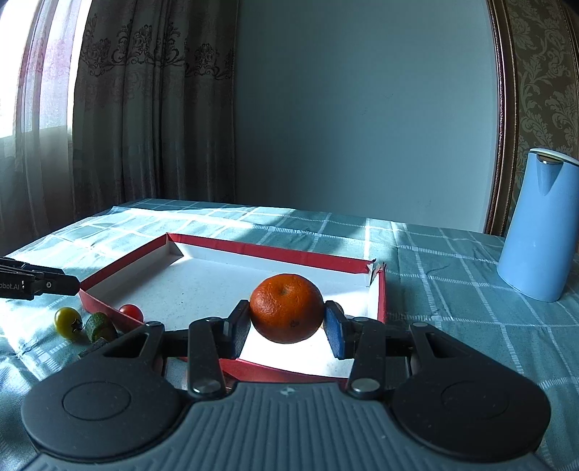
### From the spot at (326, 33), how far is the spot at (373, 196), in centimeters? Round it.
Looks like 77 cm.

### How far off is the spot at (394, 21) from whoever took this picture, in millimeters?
Close to 776 mm.

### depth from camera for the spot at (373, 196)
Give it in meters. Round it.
Roughly 1.08 m from the viewpoint.

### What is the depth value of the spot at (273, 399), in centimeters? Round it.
Maybe 5 cm.

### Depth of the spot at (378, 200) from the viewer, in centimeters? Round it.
Around 108 cm.

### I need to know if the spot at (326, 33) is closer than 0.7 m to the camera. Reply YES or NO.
NO

